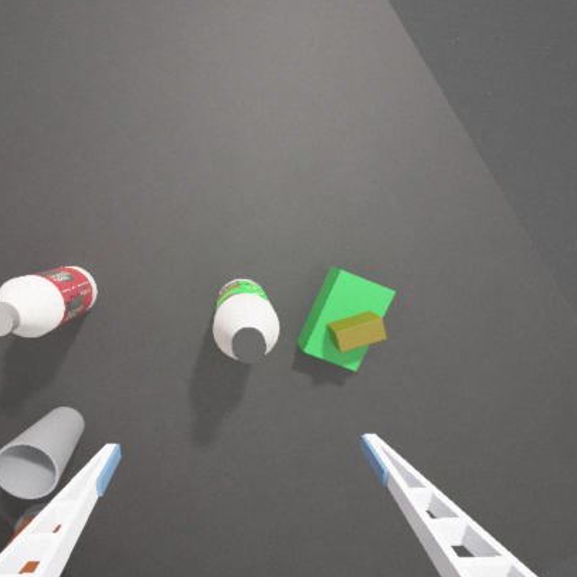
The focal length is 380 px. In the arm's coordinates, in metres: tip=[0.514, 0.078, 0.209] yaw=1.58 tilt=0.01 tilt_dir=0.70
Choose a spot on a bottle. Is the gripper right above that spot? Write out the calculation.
Bottle: at (247, 318)
Where the gripper would land: (232, 304)
Gap right in the picture ≈ 0.013 m
Gap up in the picture ≈ -0.009 m
Picture right, in the arm's axes = (cos(yaw), sin(yaw)) = (cos(1.58), sin(1.58)) = (-0.009, 1.000)
Picture up, in the arm's axes = (-sin(yaw), cos(yaw)) = (-1.000, -0.009)
Move = gap right × picture right + gap up × picture up = 0.013 × (-0.009, 1.000) + (-0.009) × (-1.000, -0.009) = (0.009, 0.013) m
Goal = tip + move = (0.514, 0.078) + (0.009, 0.013) = (0.523, 0.091) m
Length of the move = √(0.009² + 0.013²) = 0.016 m
Lined up (within 0.02 m)? 0.016 < 0.02, so yes
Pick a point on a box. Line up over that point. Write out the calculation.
Box: at (336, 306)
Where the gripper would land: (232, 304)
Gap right in the picture ≈ 0.129 m
Gap up in the picture ≈ -0.027 m
Picture right, in the arm's axes = (cos(yaw), sin(yaw)) = (cos(1.58), sin(1.58)) = (-0.009, 1.000)
Picture up, in the arm's axes = (-sin(yaw), cos(yaw)) = (-1.000, -0.009)
Move = gap right × picture right + gap up × picture up = 0.129 × (-0.009, 1.000) + (-0.027) × (-1.000, -0.009) = (0.026, 0.129) m
Goal = tip + move = (0.514, 0.078) + (0.026, 0.129) = (0.540, 0.207) m
Length of the move = √(0.026² + 0.129²) = 0.132 m
Lined up already (within 0.02 m)? 0.132 ≥ 0.02, so no
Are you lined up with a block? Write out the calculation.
Block: at (356, 331)
Where the gripper would land: (232, 304)
Gap right in the picture ≈ 0.141 m
Gap up in the picture ≈ -0.047 m
Picture right, in the arm's axes = (cos(yaw), sin(yaw)) = (cos(1.58), sin(1.58)) = (-0.009, 1.000)
Picture up, in the arm's axes = (-sin(yaw), cos(yaw)) = (-1.000, -0.009)
Move = gap right × picture right + gap up × picture up = 0.141 × (-0.009, 1.000) + (-0.047) × (-1.000, -0.009) = (0.046, 0.141) m
Goal = tip + move = (0.514, 0.078) + (0.046, 0.141) = (0.560, 0.219) m
Length of the move = √(0.046² + 0.141²) = 0.148 m
Lined up (within 0.02 m)? 0.148 ≥ 0.02, so no
